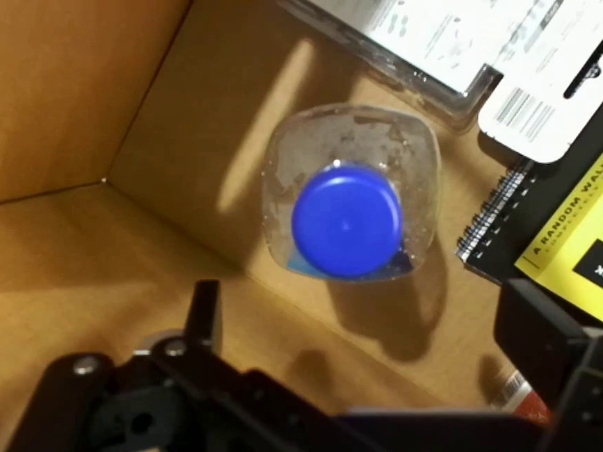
- What gripper opening do I need for the blue cap? Use cm. Answer in JSON.
- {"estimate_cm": 3.0}
- Which is nearer to the camera, would you say: the box at (46, 129) or the blue cap? Answer in JSON.
- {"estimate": "blue cap"}
